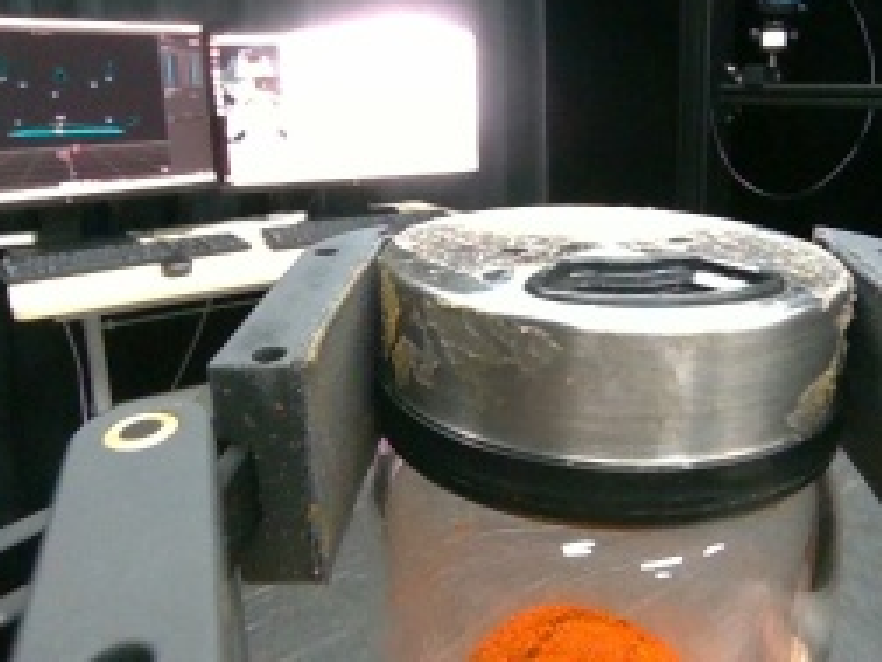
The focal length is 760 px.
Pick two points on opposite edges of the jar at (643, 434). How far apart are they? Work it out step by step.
Actual size ≈ 5.0 cm
Edge pixels: (386, 434), (834, 434)
Apparent size = 834 - 386 = 448 px
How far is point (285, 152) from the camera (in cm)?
166.3
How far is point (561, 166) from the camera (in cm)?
181.6
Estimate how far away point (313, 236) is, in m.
1.534
